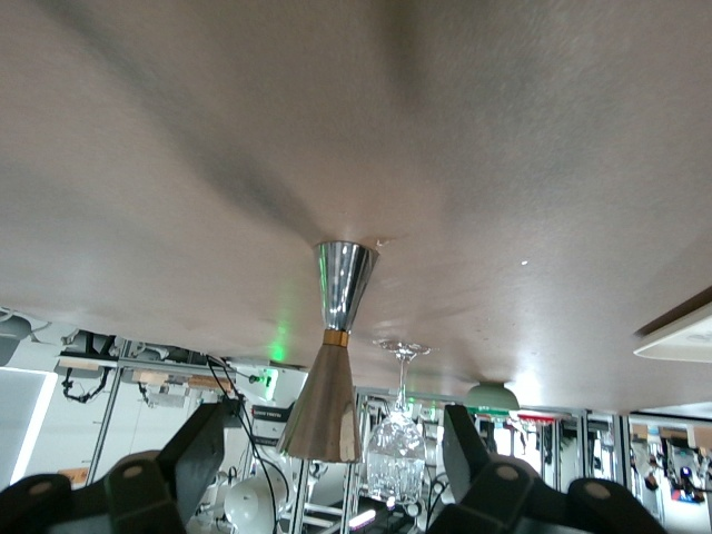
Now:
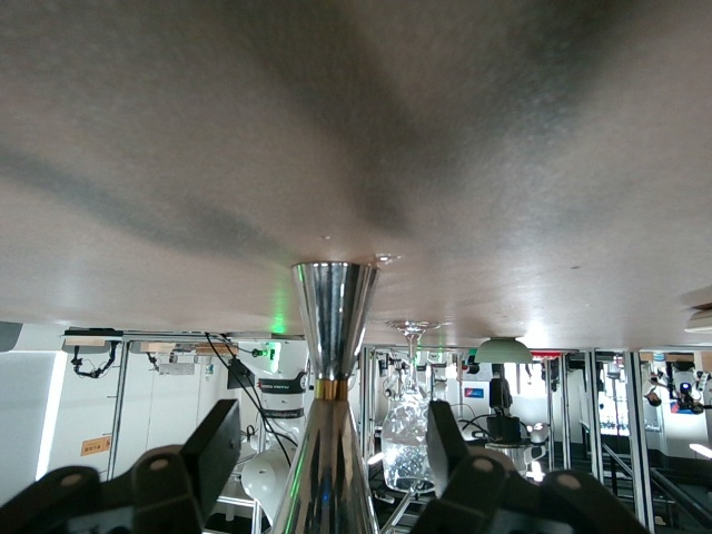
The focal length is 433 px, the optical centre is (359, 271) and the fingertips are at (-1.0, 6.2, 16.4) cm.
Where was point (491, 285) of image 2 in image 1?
[479, 288]
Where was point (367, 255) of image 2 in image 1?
[374, 235]
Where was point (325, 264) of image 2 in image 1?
[339, 243]
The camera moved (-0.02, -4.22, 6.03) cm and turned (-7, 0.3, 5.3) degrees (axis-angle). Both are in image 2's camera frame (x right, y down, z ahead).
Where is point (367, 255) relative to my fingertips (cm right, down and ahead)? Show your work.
In image 1: (374, 235)
Lens distortion: small
Corrected for the turn = (374, 235) rotated by (7, -0.3, -5.3) degrees = (366, 180)
Shift in y = 180 - 255 = -75 px
Pixels from centre = 180 - 271 = -91 px
Depth = (focal length * move down - pixels from centre * move ahead) / shift = (433 * (-4.22) - (-91) * 6.03) / (-75) = (-1827.26 - (-548.73)) / (-75) = -1278.53 / (-75) = 17.0 cm
Right of the camera = (x - centre x) * depth / focal length = (367 - 359) * 17.0 / 433 = 0.3 cm
Down from the camera = (y - centre y) * depth / focal length = (255 - 271) * 17.0 / 433 = -0.6 cm
Offset = (right, down, depth) - fingertips = (0.3, -0.6, 17.0) - (-1.0, 6.2, 16.4) = (1.3, -6.8, 0.6) cm
Between the fingers? no
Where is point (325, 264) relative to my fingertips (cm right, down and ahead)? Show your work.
In image 1: (339, 243)
Lens distortion: small
Corrected for the turn = (339, 243) rotated by (7, -0.3, -5.3) degrees = (331, 191)
Shift in y = 191 - 264 = -73 px
Pixels from centre = 191 - 271 = -80 px
Depth = (focal length * move down - pixels from centre * move ahead) / shift = (433 * (-4.22) - (-80) * 6.03) / (-73) = (-1827.26 - (-482.4)) / (-73) = -1344.86 / (-73) = 18.4 cm
Right of the camera = (x - centre x) * depth / focal length = (325 - 359) * 18.4 / 433 = -1.4 cm
Down from the camera = (y - centre y) * depth / focal length = (264 - 271) * 18.4 / 433 = -0.3 cm
Offset = (right, down, depth) - fingertips = (-1.4, -0.3, 18.4) - (-1.0, 6.2, 16.4) = (-0.4, -6.5, 2.0) cm
Between the fingers? no
